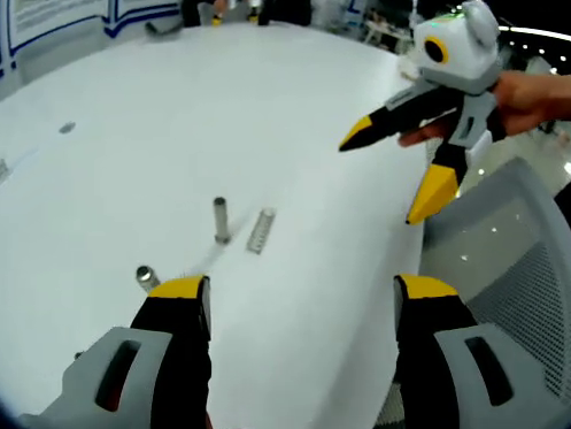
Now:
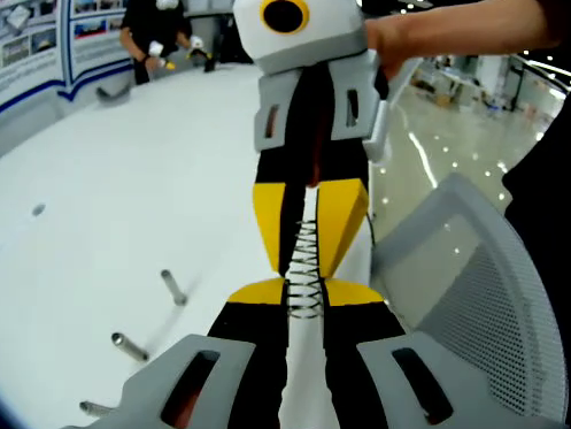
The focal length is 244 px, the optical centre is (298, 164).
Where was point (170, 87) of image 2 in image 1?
[223, 34]
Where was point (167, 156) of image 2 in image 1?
[220, 92]
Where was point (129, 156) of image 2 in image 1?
[177, 87]
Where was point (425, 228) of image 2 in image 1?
[485, 207]
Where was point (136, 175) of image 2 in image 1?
[184, 105]
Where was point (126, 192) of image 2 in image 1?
[172, 119]
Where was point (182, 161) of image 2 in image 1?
[236, 99]
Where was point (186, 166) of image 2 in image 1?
[241, 104]
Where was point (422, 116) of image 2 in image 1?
hidden
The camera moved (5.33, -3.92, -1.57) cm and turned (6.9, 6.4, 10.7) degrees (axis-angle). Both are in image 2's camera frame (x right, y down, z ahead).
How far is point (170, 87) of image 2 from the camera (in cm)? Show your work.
In image 1: (223, 34)
Lens distortion: too large to triangulate
Depth ~ 101.8 cm
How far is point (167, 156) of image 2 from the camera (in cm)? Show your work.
In image 1: (220, 92)
Lens distortion: too large to triangulate
Depth ~ 48.5 cm
